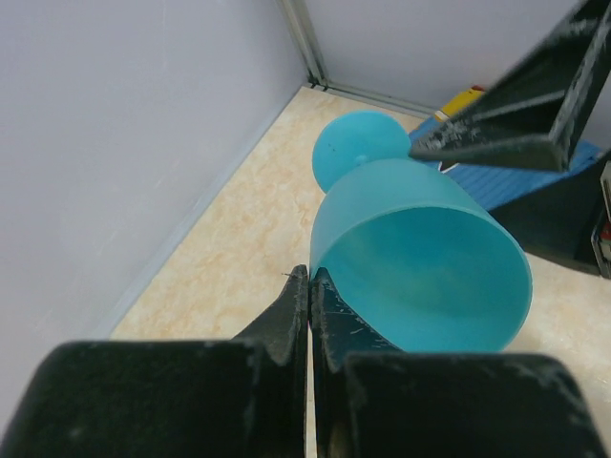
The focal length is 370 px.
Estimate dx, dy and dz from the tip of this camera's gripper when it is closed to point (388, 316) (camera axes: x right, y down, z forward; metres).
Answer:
(0.037, 0.023, 0.033)

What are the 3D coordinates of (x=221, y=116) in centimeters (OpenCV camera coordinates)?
(-14.9, -18.8, 62.0)

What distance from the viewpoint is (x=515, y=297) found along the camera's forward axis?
14.2 centimetres

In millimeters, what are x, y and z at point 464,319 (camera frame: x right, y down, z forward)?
(67, 39, 163)

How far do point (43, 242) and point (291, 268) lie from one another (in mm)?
327

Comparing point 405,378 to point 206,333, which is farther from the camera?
point 206,333

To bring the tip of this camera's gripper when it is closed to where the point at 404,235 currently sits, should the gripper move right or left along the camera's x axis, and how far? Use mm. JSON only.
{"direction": "right", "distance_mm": 48}

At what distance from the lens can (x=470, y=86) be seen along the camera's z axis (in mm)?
566

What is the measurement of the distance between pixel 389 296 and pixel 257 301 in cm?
37.0

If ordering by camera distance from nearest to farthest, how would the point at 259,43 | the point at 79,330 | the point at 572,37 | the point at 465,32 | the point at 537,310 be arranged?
the point at 572,37 → the point at 537,310 → the point at 465,32 → the point at 79,330 → the point at 259,43

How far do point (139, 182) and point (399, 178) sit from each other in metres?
0.499

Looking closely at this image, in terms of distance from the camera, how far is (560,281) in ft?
1.395

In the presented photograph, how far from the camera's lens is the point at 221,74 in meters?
0.585

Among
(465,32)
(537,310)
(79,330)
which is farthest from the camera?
(79,330)

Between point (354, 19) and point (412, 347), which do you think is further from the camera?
point (354, 19)

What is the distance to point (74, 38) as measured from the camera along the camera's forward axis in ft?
1.362

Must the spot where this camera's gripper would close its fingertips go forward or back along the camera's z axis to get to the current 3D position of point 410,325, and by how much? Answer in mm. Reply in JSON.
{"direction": "forward", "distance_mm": 26}

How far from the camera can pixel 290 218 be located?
58.2 centimetres

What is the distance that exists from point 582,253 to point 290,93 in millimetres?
597

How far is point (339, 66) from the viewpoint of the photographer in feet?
2.326

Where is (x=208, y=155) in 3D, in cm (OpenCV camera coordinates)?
(-17.3, -12.6, 63.2)

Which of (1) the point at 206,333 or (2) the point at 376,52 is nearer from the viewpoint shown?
(1) the point at 206,333

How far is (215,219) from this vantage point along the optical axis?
0.627 metres

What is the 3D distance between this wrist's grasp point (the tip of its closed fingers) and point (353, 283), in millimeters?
48

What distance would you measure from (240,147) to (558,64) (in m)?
0.565

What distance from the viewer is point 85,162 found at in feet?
1.572
